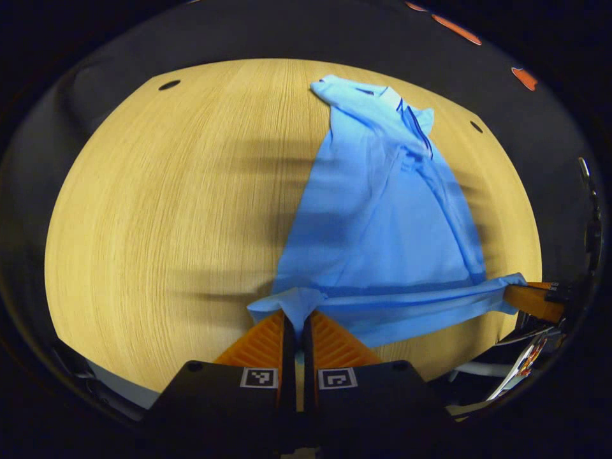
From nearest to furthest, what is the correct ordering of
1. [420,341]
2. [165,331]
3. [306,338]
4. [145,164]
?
[306,338], [165,331], [420,341], [145,164]

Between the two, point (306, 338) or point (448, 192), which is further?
point (448, 192)

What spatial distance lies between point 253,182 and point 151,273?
6.52 inches

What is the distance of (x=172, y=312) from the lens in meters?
0.156

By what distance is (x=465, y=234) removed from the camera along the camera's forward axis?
0.722ft

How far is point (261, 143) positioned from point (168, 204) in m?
0.152

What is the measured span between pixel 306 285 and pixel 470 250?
0.740ft

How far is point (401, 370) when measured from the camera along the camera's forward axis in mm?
59

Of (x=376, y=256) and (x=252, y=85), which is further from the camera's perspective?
(x=252, y=85)

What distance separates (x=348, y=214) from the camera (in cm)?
21.7

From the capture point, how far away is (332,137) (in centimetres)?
26.6

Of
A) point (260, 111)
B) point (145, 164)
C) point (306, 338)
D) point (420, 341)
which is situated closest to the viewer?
point (306, 338)

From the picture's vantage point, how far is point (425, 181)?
9.89 inches

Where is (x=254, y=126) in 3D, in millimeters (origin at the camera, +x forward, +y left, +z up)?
(266, 77, 178)

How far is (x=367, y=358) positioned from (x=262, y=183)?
0.214 meters

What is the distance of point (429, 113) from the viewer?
0.293 metres

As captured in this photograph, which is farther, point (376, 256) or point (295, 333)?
point (376, 256)

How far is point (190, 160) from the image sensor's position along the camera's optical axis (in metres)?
0.230

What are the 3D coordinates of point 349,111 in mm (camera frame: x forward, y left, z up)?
(289, -75, 229)

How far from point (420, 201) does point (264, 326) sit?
0.795 ft

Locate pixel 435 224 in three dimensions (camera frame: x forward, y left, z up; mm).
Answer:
(228, -168, 9)

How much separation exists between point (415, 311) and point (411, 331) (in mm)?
26

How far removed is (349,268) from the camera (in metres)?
0.195
